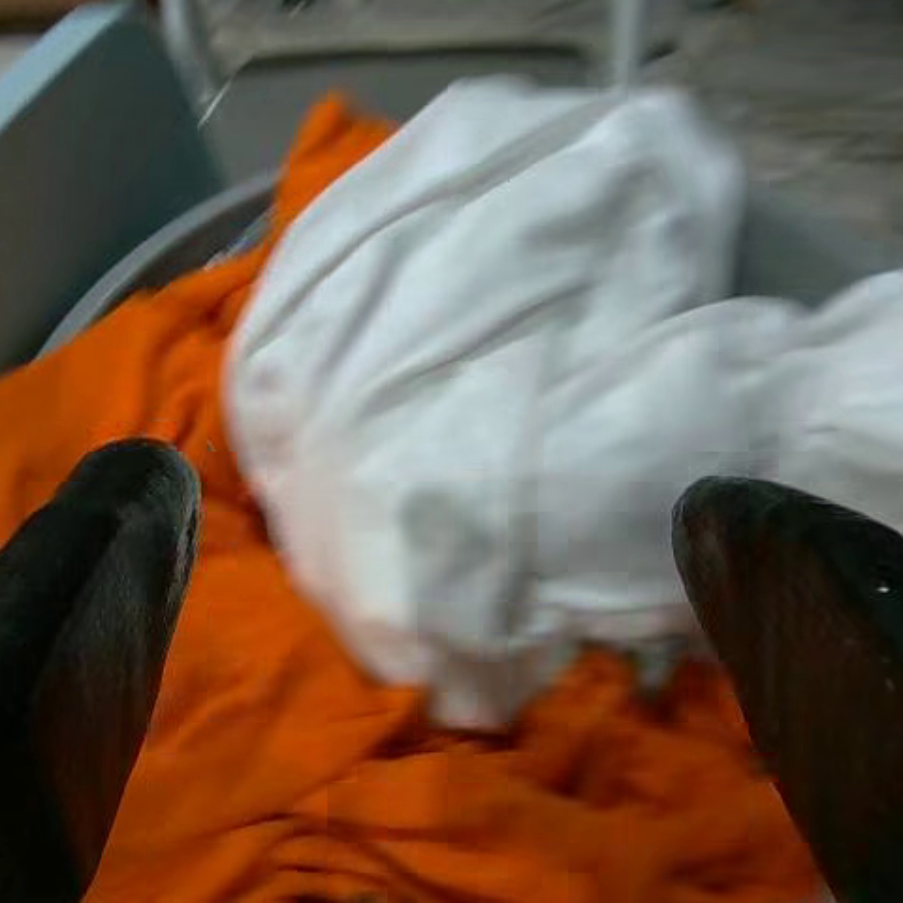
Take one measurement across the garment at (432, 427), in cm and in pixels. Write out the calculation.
True size: about 18.9 cm
Edge pixels: (267, 511), (729, 278)
Size in pixels = sqrt((729 - 267)^2 + (511 - 278)^2) = 517 px
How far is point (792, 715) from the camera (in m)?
0.078
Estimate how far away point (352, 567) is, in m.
0.216
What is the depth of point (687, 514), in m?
0.104
